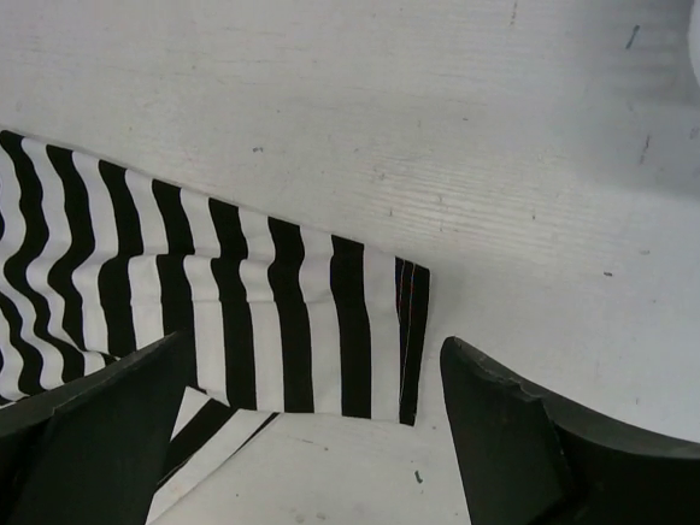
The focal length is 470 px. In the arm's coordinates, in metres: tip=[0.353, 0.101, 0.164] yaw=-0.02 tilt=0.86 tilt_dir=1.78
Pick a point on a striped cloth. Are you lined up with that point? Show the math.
Striped cloth: pixel (82, 258)
Spot straight below the gripper: (384, 309)
Offset right in the picture ≈ -0.224 m
Offset up in the picture ≈ 0.031 m
Picture right, in the arm's axes = (cos(yaw), sin(yaw)) = (cos(-0.02), sin(-0.02)) = (1.000, -0.020)
Picture up, in the arm's axes = (-sin(yaw), cos(yaw)) = (0.020, 1.000)
Move = offset right × picture right + offset up × picture up = -0.224 × (1.000, -0.020) + 0.031 × (0.020, 1.000) = (-0.223, 0.035) m
New position = tip + move = (0.353, 0.101) + (-0.223, 0.035) = (0.130, 0.136) m
Distance to move = √((-0.223)² + 0.035²) = 0.226 m
Lined up (within 0.02 m)? 0.226 ≥ 0.02, so no
